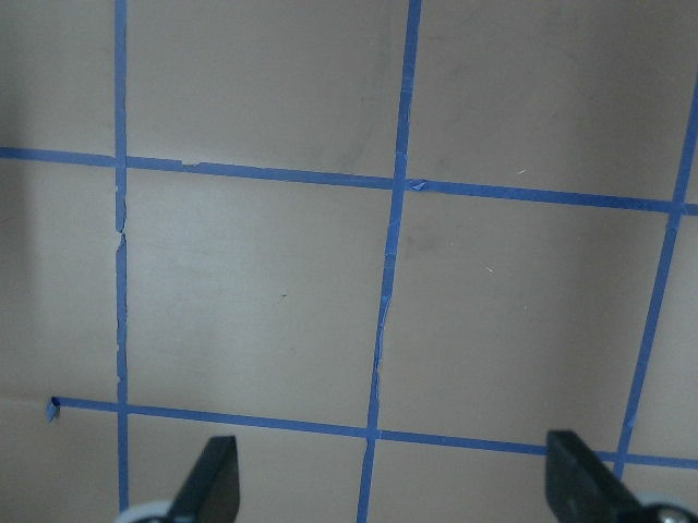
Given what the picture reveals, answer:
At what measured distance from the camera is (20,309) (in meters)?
0.478

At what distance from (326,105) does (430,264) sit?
0.163 metres

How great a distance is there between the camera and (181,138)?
1.432 feet

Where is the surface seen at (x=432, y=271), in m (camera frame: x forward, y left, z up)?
(0.450, -0.073, -0.008)

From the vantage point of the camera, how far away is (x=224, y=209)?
0.448 m

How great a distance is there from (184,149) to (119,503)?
0.368 meters

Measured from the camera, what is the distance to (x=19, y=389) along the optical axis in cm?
49.7

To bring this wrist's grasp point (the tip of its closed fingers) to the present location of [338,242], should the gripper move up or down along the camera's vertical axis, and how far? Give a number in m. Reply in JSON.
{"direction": "up", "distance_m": 0.076}

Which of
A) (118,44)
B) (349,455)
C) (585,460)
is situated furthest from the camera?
(349,455)

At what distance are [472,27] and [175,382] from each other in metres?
0.412

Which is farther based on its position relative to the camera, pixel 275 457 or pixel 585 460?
pixel 275 457

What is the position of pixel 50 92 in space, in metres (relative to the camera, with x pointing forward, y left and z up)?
(0.433, 0.258, 0.147)

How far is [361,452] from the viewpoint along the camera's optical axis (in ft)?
1.616

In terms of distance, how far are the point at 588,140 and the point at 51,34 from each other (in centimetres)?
45.7

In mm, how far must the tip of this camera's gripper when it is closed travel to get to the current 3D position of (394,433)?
344

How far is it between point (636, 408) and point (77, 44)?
0.590m

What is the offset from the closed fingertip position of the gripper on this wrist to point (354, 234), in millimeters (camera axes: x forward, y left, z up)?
(287, 8, 83)

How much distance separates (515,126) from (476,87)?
0.046 m

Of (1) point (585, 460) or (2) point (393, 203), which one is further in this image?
(2) point (393, 203)

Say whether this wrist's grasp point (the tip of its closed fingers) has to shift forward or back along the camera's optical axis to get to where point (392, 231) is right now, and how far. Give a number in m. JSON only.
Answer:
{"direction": "forward", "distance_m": 0.284}

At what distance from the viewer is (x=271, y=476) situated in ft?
1.650

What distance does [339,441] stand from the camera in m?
0.491

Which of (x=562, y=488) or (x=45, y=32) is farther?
(x=45, y=32)

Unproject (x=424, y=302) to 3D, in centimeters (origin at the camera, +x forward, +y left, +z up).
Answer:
(45.7, -6.7, -3.5)

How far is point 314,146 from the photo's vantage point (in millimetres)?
433

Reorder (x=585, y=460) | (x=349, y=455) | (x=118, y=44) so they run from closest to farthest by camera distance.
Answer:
(x=585, y=460)
(x=118, y=44)
(x=349, y=455)

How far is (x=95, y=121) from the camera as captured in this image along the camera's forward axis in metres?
0.437
